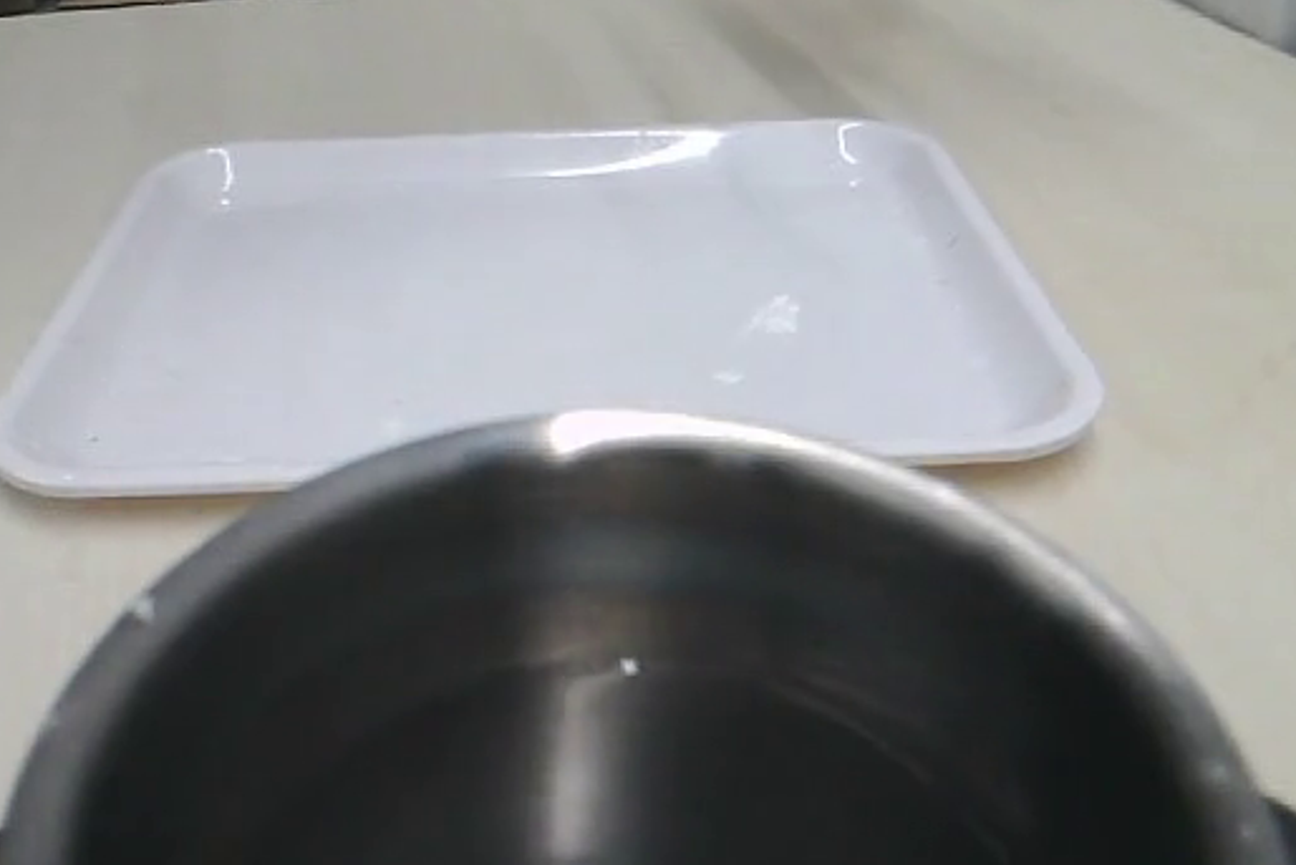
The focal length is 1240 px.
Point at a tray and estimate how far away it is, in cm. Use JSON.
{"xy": [293, 306], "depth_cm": 35.6}
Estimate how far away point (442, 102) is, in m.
0.495
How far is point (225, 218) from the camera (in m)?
0.403
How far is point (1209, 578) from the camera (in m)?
0.257
